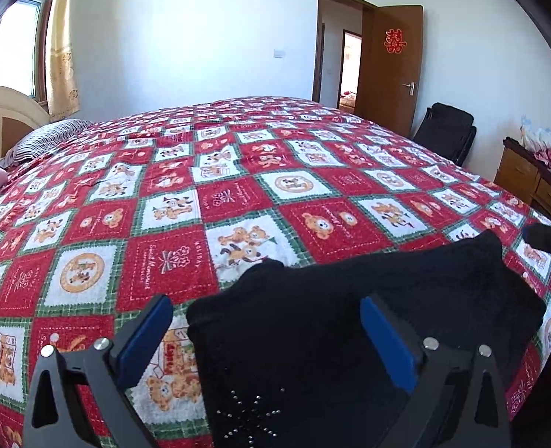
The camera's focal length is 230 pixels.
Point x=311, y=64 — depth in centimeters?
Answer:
202.8
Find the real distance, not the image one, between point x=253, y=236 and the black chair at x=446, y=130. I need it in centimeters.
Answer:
228.3
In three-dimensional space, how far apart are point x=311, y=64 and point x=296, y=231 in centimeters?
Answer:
255.0
